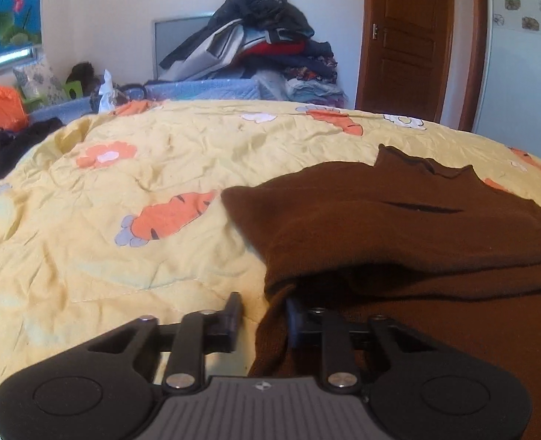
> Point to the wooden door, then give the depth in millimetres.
407,50, 1893 mm
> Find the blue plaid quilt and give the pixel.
I can't see the blue plaid quilt here.
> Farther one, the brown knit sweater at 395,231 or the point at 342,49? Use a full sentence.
In terms of distance to the camera, between the brown knit sweater at 395,231 and the point at 342,49 the larger belongs to the point at 342,49.
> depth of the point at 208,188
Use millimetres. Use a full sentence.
From where the picture was taken, the point at 208,188 is about 260 mm away.
